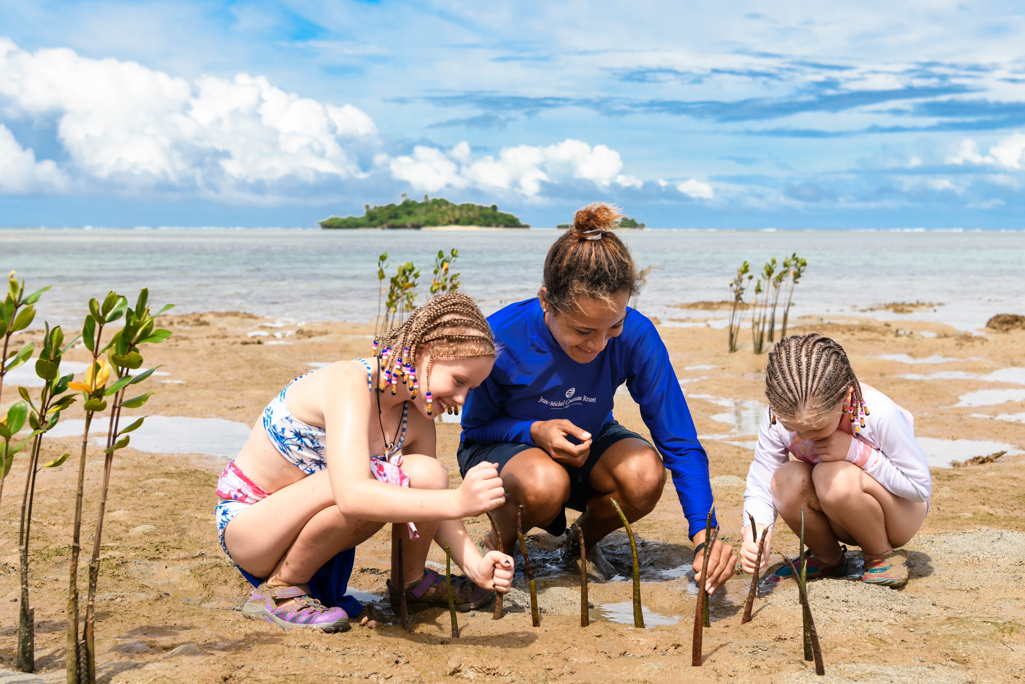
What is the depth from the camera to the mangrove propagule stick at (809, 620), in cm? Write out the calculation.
Edge pixels: (789, 559), (824, 675)
Actual size parallel to the image plane: about 35.8 cm
Size in the image = sqrt((824 - 789)^2 + (675 - 559)^2) = 121 px
Focal length: about 770 px
Distance = focal length * actual size / size in the image = 770 * 35.8 / 121 = 227.8 cm
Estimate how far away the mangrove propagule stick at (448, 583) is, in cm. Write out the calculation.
Edge pixels: (445, 541), (456, 638)
Actual size parallel to the image plane: about 33.6 cm
Size in the image = sqrt((456 - 445)^2 + (638 - 541)^2) = 98 px
Distance = focal length * actual size / size in the image = 770 * 33.6 / 98 = 264.0 cm
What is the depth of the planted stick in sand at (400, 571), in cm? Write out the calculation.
Edge pixels: (395, 524), (404, 630)
Actual size parallel to the image plane: about 38.8 cm
Size in the image = sqrt((404 - 395)^2 + (630 - 524)^2) = 106 px
Distance = focal length * actual size / size in the image = 770 * 38.8 / 106 = 281.8 cm
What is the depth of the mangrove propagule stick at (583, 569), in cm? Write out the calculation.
Edge pixels: (581, 528), (585, 626)
Actual size parallel to the image plane: about 35.1 cm
Size in the image = sqrt((585 - 581)^2 + (626 - 528)^2) = 98 px
Distance = focal length * actual size / size in the image = 770 * 35.1 / 98 = 275.8 cm
